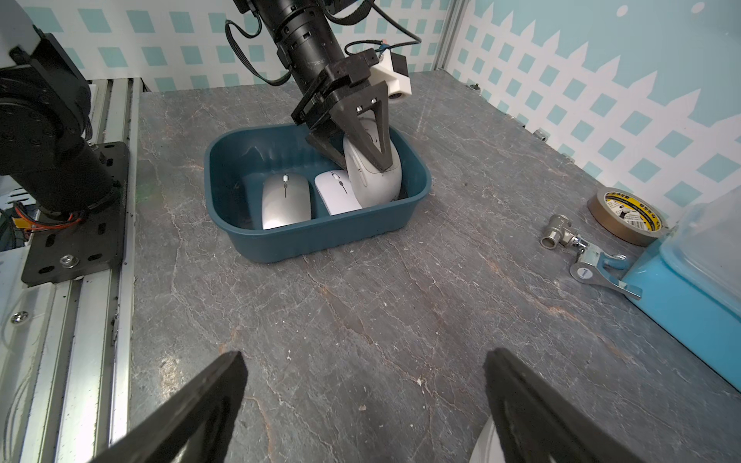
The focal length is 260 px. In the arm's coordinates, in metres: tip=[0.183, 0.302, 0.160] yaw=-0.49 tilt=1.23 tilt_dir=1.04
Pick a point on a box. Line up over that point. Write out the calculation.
Box: pixel (320, 236)
Where the gripper would land: (340, 433)
Gap right in the picture ~ -0.034 m
Gap up in the picture ~ 0.152 m
Picture right, in the arm's axes = (cos(yaw), sin(yaw)) = (cos(-0.49), sin(-0.49)) = (0.882, -0.471)
Picture up, in the arm's axes = (-sin(yaw), cos(yaw)) = (0.471, 0.882)
Move = gap right * picture right + gap up * picture up = -0.034 * (0.882, -0.471) + 0.152 * (0.471, 0.882) = (0.042, 0.150) m
Target = tip + move = (0.183, 0.302) + (0.042, 0.150) = (0.225, 0.452) m
Distance to move = sqrt(0.042**2 + 0.150**2) = 0.156 m
Lined up already (within 0.02 m)? 0.156 >= 0.02, so no
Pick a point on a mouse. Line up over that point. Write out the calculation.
Mouse: pixel (374, 186)
Where the gripper would land: (340, 433)
Gap right in the picture ~ 0.020 m
Gap up in the picture ~ 0.211 m
Picture right, in the arm's axes = (cos(yaw), sin(yaw)) = (cos(-0.49), sin(-0.49)) = (0.882, -0.471)
Picture up, in the arm's axes = (-sin(yaw), cos(yaw)) = (0.471, 0.882)
Move = gap right * picture right + gap up * picture up = 0.020 * (0.882, -0.471) + 0.211 * (0.471, 0.882) = (0.117, 0.177) m
Target = tip + move = (0.183, 0.302) + (0.117, 0.177) = (0.300, 0.479) m
Distance to move = sqrt(0.117**2 + 0.177**2) = 0.212 m
Lined up already (within 0.02 m)? 0.212 >= 0.02, so no
